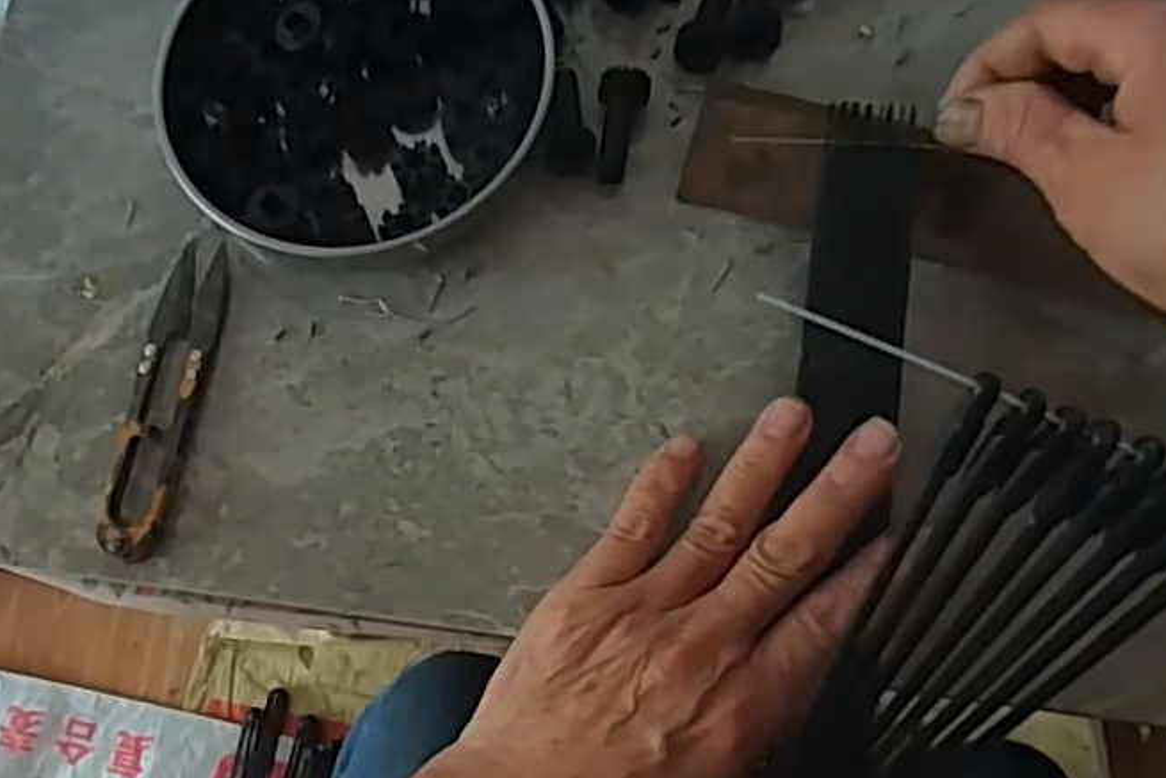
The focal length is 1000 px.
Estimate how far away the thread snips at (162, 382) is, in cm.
34.9
